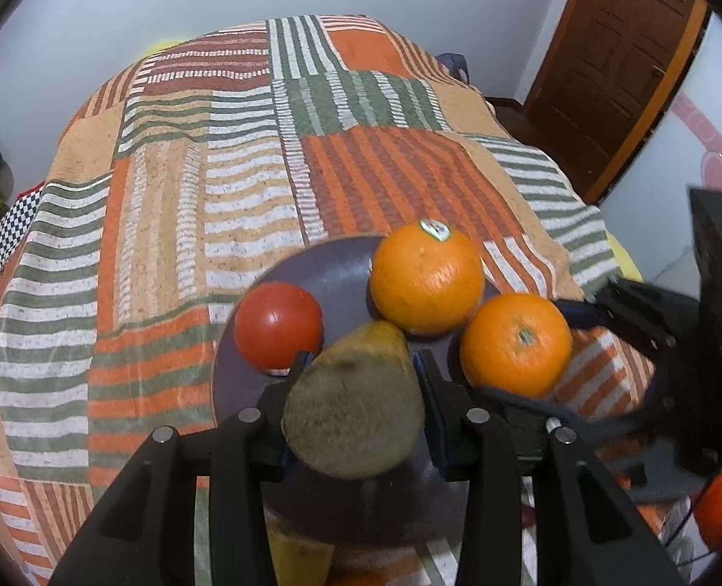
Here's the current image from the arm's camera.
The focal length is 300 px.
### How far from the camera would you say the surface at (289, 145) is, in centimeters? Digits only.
26.7

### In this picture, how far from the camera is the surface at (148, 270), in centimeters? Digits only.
18.4

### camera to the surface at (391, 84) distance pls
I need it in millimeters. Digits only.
322

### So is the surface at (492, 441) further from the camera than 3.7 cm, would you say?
Yep

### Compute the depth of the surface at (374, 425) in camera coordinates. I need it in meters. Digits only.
0.065

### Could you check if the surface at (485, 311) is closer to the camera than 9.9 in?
Yep

